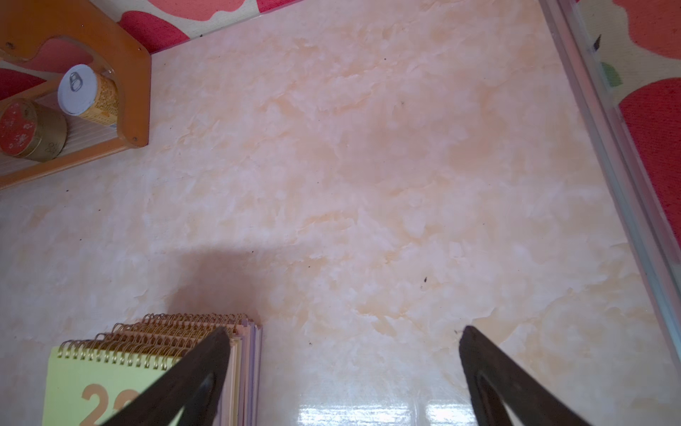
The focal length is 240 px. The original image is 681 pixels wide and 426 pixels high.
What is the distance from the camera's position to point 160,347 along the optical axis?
211 millimetres

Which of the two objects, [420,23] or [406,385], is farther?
[420,23]

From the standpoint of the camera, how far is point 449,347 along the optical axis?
0.826 ft

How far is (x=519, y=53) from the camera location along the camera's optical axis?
29.8 centimetres

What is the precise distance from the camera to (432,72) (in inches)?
12.54

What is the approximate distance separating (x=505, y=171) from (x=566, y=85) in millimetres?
120

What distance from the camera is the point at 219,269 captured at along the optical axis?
1.071 ft

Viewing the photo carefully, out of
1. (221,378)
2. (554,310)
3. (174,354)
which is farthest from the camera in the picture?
(554,310)

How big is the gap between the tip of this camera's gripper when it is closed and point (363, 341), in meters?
0.200

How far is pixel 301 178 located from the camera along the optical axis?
0.328 meters

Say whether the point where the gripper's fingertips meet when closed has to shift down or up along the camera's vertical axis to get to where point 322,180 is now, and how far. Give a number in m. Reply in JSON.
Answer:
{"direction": "up", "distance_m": 0.082}

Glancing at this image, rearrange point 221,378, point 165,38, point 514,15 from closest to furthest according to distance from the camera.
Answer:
point 221,378 < point 514,15 < point 165,38

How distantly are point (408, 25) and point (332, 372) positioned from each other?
0.438m

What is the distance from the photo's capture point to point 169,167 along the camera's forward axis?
1.248ft

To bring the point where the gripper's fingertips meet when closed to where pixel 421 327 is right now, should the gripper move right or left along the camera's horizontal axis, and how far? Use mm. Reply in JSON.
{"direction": "right", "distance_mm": 86}

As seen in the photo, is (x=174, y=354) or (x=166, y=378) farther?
(x=174, y=354)

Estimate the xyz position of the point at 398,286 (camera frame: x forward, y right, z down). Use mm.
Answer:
(274, 65, 86)

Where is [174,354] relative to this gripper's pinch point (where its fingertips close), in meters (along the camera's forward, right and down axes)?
(0.108, -0.144, 0.068)

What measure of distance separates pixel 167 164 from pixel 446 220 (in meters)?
0.423

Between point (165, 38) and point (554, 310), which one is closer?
point (554, 310)

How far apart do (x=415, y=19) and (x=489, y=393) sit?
40.6 centimetres

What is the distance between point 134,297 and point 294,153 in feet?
1.005

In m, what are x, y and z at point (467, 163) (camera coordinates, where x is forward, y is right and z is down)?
(0.285, 0.150, -0.047)

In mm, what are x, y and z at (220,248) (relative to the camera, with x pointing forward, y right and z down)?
(332, -169, 55)

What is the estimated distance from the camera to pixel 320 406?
0.267 m

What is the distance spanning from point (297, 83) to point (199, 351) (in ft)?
1.170

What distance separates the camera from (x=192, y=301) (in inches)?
12.82
